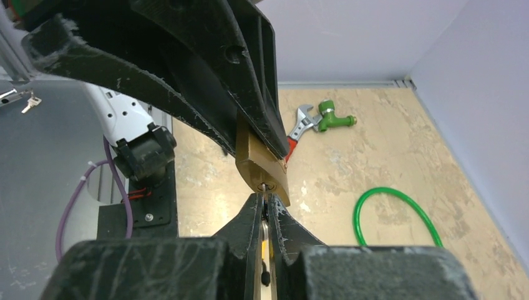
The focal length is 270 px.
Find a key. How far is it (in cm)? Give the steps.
Pixel: (33, 101)
Endpoints: (22, 112), (37, 97)
Size in the image = sqrt((37 - 22)^2 + (112 - 97)^2) = 21 px
Actual size: about 4.0 cm
Distance = focal length * actual size / size in the image = 270 * 4.0 / 21 = 51.4 cm
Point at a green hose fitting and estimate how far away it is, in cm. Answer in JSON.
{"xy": [331, 121], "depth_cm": 66.4}
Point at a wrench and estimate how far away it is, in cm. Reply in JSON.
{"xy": [307, 122], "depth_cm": 66.0}
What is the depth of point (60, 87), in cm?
57.7
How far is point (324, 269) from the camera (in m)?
0.031
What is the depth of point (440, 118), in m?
0.787
